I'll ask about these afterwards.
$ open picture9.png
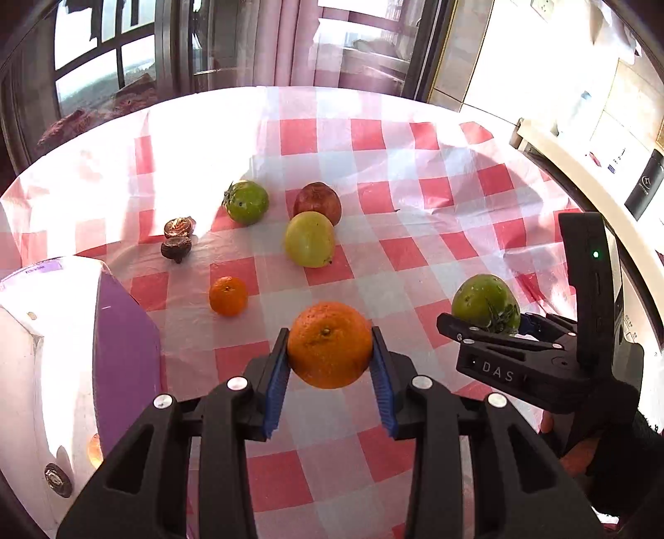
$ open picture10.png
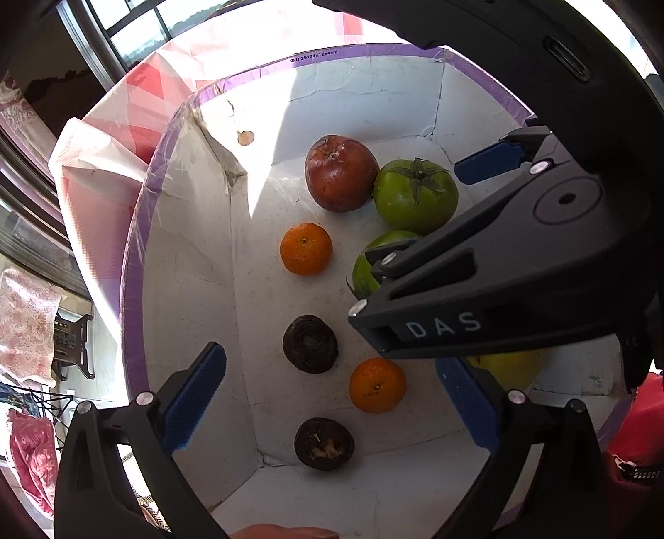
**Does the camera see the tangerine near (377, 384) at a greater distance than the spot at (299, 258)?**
no

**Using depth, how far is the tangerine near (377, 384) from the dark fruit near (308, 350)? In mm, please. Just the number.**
50

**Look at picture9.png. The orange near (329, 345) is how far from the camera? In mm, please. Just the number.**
98

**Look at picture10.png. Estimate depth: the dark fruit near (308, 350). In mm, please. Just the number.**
162

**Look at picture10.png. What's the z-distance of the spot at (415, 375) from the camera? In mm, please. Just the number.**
167

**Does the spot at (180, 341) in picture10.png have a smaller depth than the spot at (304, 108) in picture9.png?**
yes

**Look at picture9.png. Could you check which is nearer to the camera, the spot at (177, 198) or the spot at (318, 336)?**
spot at (318, 336)

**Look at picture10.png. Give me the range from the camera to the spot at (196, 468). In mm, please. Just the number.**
97

